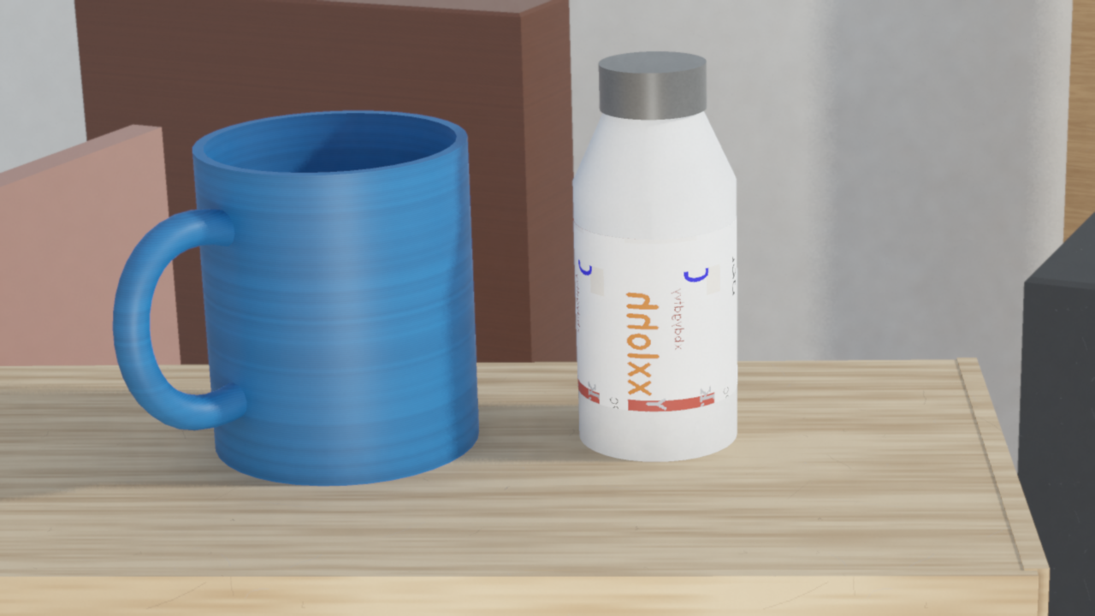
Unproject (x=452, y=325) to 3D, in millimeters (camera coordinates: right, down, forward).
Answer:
(-27, 5, 656)

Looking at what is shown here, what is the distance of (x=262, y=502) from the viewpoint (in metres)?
0.640

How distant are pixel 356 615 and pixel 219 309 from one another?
105 mm

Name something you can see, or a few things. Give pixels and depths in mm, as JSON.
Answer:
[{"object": "mug", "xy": [321, 298], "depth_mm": 634}]

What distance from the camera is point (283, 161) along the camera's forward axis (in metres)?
0.694

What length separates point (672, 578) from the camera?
0.586 metres

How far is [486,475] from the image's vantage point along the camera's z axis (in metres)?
0.655

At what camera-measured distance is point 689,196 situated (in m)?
0.639

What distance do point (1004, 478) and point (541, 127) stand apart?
202.3 centimetres

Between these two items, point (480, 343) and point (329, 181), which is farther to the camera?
point (480, 343)

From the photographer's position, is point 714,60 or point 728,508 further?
point 714,60

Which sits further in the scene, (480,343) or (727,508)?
(480,343)

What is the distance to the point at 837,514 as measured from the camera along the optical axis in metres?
0.621

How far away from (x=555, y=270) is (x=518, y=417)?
6.632 ft

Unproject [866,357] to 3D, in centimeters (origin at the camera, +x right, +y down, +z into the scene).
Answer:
(47.2, 7.3, 346.4)

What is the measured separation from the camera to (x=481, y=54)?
8.543ft

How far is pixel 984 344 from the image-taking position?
341.6cm

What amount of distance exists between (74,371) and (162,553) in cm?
15.7
